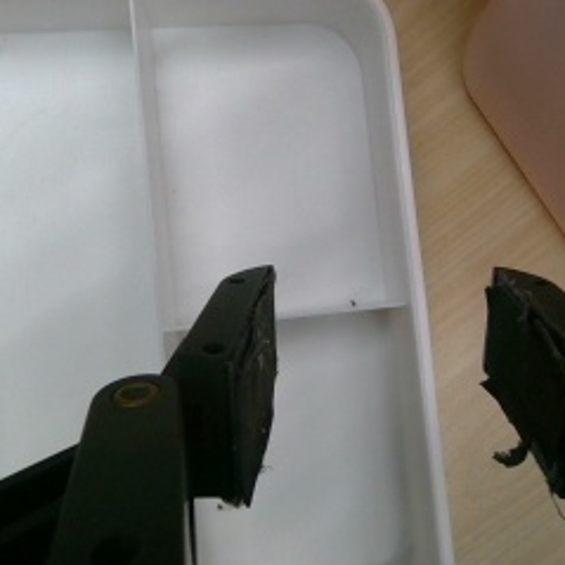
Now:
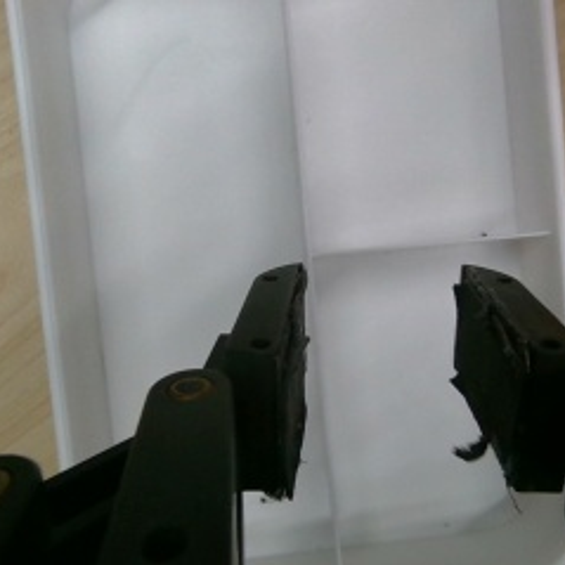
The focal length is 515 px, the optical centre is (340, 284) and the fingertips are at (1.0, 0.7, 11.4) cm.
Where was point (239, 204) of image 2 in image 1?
[102, 277]
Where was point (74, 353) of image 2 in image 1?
out of view
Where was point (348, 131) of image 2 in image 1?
[215, 203]
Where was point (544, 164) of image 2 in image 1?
[400, 237]
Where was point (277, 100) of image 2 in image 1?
[142, 171]
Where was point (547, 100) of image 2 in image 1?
[398, 176]
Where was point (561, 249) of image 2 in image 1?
[415, 322]
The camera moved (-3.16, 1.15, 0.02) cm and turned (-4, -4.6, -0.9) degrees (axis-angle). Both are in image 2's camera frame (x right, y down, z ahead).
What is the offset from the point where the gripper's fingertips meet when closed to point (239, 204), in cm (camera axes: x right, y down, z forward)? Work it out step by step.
In image 1: (102, 277)
Lens distortion: small
With the camera's turn undone = (102, 277) rotated by (4, 4.6, 0.9) degrees = (150, 238)
Shift in x = 150 - 239 = -89 px
Pixels from centre = 150 - 340 = -190 px
Depth = (focal length * move right - pixels from centre * move ahead) / shift = (515 * (-3.16) - (-190) * 0.02) / (-89) = (-1627.4 - (-3.8)) / (-89) = -1623.6 / (-89) = 18.2 cm
Right of the camera = (x - centre x) * depth / focal length = (239 - 340) * 18.2 / 515 = -3.6 cm
Down from the camera = (y - centre y) * depth / focal length = (204 - 284) * 18.2 / 515 = -2.8 cm
From the fingertips = (right, down, depth) - fingertips = (-3.6, -2.8, 18.2) - (1.0, 0.7, 11.4) = (-4.6, -3.5, 6.8) cm
Between the fingers? no
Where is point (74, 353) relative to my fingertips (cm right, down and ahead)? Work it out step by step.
In image 1: out of view, so can't triangulate
Depth ≈ 16.2 cm
Right of the camera = (x - centre x) * depth / focal length = (74 - 340) * 16.2 / 515 = -8.4 cm
Down from the camera = (y - centre y) * depth / focal length = (353 - 284) * 16.2 / 515 = 2.2 cm
From the fingertips = (right, down, depth) - fingertips = (-8.4, 2.2, 16.2) - (1.0, 0.7, 11.4) = (-9.4, 1.5, 4.8) cm
Between the fingers? no
